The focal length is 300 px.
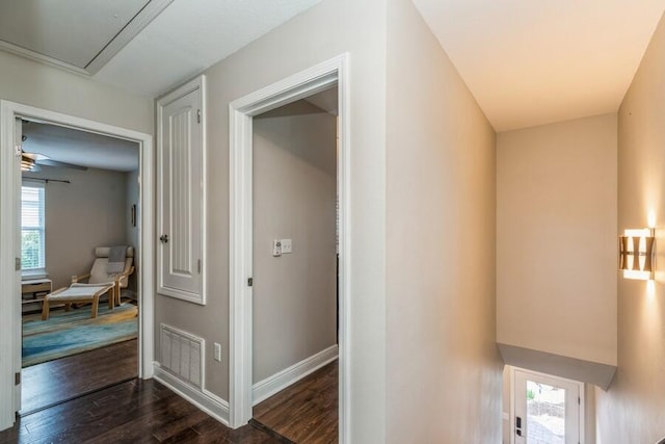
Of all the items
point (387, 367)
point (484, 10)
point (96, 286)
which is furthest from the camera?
point (96, 286)

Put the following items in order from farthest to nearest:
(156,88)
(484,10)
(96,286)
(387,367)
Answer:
1. (96,286)
2. (156,88)
3. (484,10)
4. (387,367)

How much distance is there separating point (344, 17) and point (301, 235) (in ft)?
5.71

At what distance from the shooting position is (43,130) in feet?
11.9

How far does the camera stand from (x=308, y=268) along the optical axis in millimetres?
2834

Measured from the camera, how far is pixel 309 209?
2850 millimetres

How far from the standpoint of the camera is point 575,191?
3.24 m

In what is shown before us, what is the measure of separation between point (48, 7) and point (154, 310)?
2207 millimetres

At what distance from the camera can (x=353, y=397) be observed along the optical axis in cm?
143

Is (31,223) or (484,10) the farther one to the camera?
(31,223)

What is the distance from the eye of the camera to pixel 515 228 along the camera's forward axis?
11.7 feet

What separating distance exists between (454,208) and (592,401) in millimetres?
4250

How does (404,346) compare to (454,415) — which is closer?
(404,346)

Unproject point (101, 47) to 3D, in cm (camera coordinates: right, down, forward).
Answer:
(-154, -116, 203)

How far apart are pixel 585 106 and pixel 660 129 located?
4.85ft

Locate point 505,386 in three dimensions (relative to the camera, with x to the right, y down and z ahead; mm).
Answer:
(2884, 2737, 5082)

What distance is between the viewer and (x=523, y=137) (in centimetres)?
352

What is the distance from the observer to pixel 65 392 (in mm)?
2494

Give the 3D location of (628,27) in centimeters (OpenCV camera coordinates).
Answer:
(168, -111, 174)

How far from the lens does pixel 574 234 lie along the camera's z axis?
10.7 feet

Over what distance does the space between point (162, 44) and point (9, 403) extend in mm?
2586

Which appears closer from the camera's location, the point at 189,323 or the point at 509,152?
the point at 189,323

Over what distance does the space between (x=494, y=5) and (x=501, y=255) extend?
2.83 m
